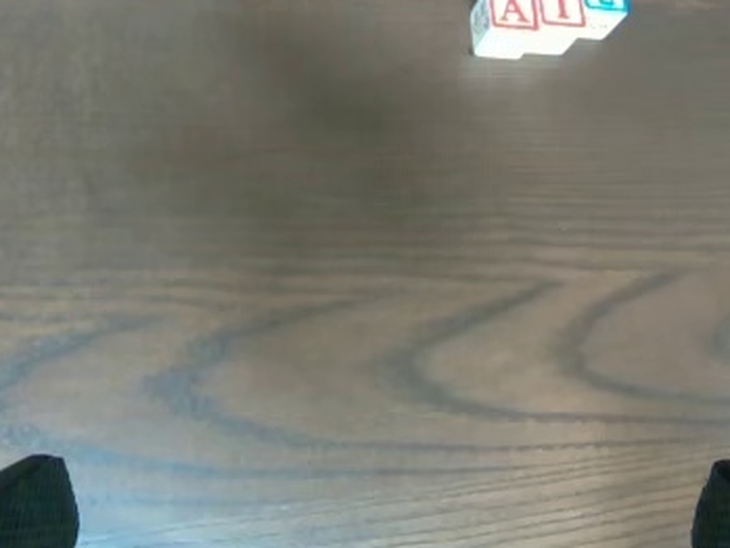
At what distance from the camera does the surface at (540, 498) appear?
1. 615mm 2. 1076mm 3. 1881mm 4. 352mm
4. 352mm
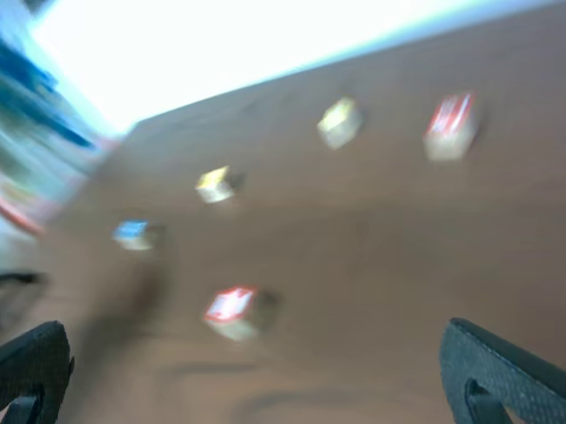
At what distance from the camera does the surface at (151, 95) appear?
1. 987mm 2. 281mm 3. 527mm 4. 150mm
1. 987mm
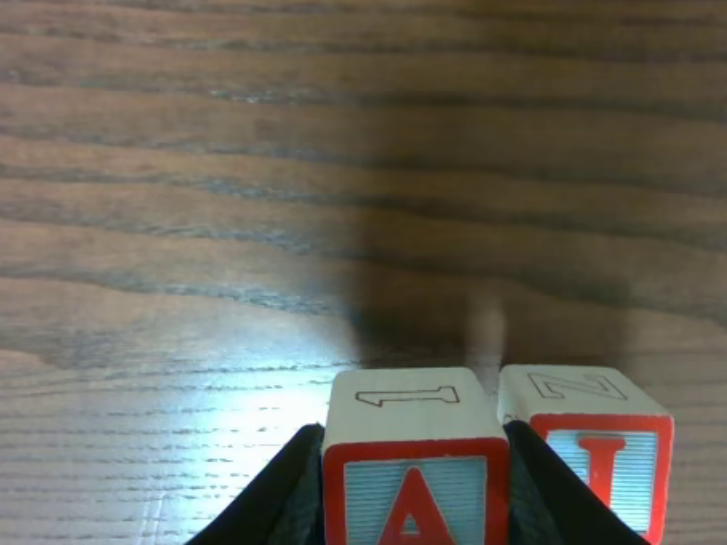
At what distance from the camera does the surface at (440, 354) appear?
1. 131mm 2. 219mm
1. 131mm
